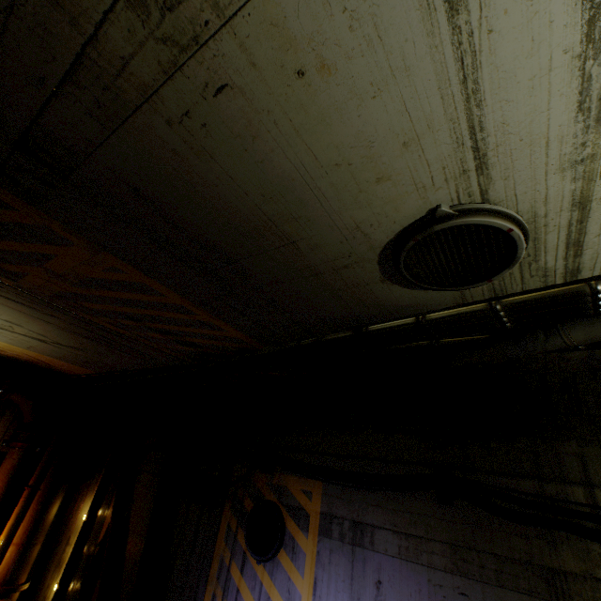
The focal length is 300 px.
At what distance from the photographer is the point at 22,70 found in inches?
58.1

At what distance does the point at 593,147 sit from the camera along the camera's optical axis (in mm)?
1406

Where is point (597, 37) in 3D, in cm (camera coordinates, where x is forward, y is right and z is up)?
(108, 107, 95)

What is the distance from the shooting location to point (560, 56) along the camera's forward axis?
45.1 inches

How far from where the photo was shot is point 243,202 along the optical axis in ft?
6.59

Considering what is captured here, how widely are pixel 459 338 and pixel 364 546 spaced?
3.29 metres

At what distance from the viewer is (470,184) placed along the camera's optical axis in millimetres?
1659

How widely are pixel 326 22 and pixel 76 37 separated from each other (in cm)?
110

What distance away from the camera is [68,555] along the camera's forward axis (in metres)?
7.49

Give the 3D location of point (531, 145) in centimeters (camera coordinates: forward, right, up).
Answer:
(143, 110, 74)

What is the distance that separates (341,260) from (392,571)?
13.8 ft

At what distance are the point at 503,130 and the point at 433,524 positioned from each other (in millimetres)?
4535

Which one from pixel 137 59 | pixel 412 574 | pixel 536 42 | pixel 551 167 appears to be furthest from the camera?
pixel 412 574

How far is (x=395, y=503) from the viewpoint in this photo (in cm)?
424

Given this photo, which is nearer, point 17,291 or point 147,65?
point 147,65

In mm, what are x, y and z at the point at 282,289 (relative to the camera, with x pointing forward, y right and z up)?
(2904, -177, 104)

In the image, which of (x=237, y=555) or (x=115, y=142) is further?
(x=237, y=555)

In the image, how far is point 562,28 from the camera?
108 centimetres

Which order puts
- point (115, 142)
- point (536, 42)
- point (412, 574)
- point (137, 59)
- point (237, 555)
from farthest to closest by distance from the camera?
point (237, 555) → point (412, 574) → point (115, 142) → point (137, 59) → point (536, 42)

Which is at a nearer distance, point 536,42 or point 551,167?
point 536,42

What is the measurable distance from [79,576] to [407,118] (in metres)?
10.7

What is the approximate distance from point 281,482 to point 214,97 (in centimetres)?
573

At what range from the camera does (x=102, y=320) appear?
14.3 feet
